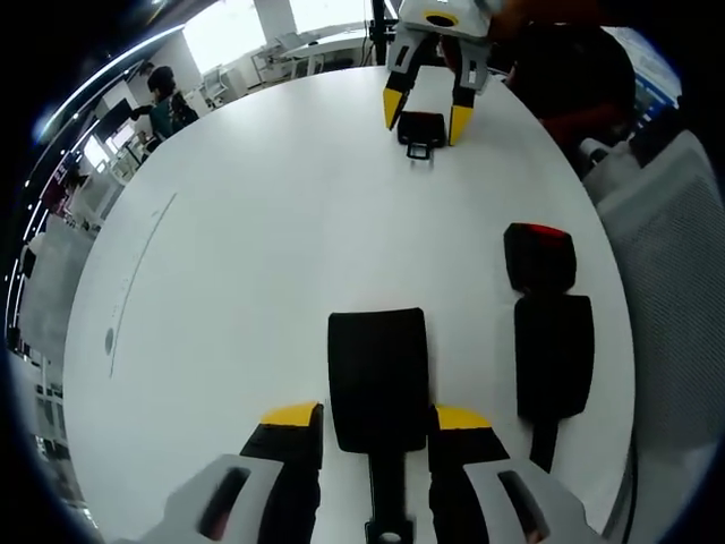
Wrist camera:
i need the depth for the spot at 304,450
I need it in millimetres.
62
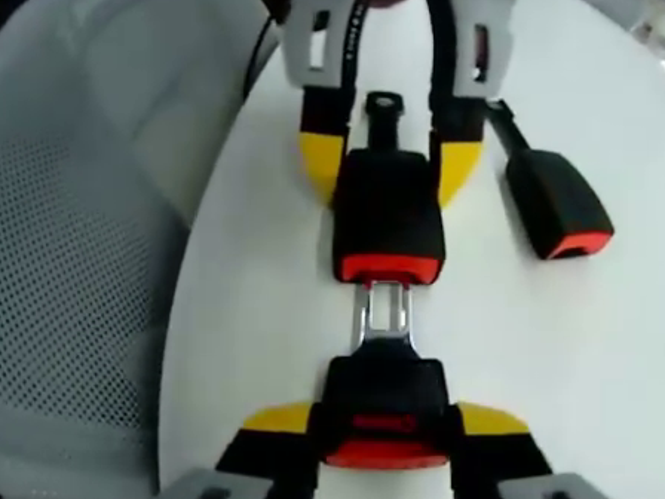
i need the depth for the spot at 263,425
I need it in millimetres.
85
